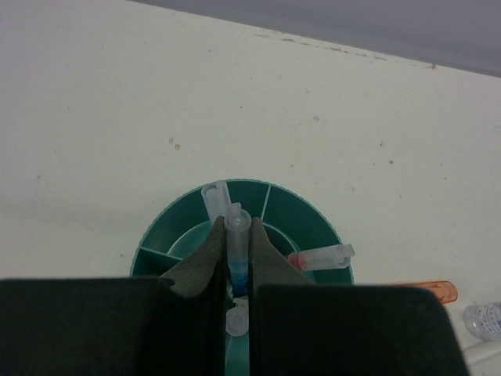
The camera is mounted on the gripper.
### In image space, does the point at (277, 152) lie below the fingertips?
No

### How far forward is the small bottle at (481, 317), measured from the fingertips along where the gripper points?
2.0 cm

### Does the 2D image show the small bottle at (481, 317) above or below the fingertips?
Below

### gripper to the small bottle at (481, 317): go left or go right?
Right

